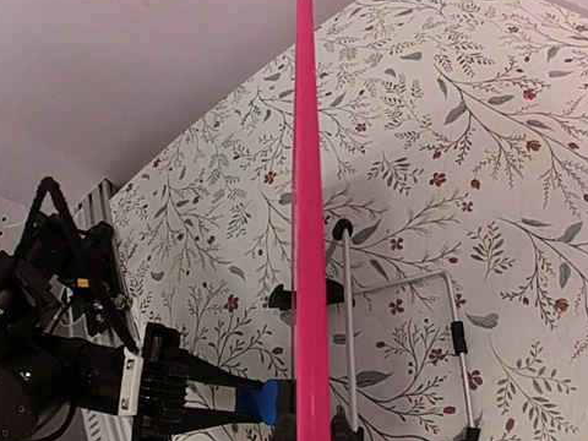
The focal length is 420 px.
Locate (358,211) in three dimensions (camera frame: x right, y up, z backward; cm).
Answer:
(6.6, 0.9, -42.3)

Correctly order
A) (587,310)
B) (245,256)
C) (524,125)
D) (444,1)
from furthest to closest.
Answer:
(444,1), (245,256), (524,125), (587,310)

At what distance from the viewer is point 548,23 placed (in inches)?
16.91

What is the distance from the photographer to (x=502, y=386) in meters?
0.27

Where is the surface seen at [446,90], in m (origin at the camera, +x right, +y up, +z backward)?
(0.178, 0.153, -0.451)

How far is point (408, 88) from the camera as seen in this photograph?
48.2cm

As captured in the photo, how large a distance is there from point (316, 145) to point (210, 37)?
0.64 metres

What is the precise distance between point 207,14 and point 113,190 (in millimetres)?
355

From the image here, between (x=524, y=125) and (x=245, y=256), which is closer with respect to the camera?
(x=524, y=125)

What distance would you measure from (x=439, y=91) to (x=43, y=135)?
62.6cm

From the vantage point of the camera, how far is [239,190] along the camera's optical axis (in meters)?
0.53

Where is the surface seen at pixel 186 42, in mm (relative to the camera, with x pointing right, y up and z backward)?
(-182, 298, -644)

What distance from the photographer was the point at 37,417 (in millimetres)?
219

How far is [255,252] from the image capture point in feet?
1.51

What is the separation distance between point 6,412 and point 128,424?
0.742 ft

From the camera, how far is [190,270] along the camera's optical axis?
49.4 cm

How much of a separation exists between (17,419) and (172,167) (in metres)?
0.47

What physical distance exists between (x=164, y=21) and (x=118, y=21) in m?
0.08

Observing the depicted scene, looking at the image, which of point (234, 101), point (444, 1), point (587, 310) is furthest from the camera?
point (234, 101)

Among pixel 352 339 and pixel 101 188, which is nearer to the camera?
pixel 352 339

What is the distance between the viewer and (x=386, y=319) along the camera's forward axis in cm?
34.9

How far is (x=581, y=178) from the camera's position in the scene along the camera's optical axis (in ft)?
1.05

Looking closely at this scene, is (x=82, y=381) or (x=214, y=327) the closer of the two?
(x=82, y=381)
